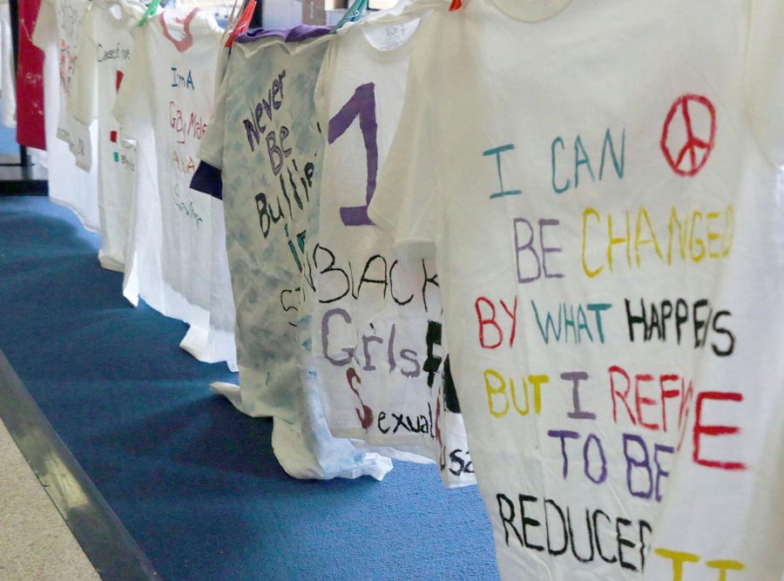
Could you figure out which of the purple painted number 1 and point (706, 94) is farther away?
the purple painted number 1
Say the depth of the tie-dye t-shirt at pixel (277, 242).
2.19 meters
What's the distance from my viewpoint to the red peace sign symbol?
1.36 meters
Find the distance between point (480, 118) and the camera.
1.55 meters
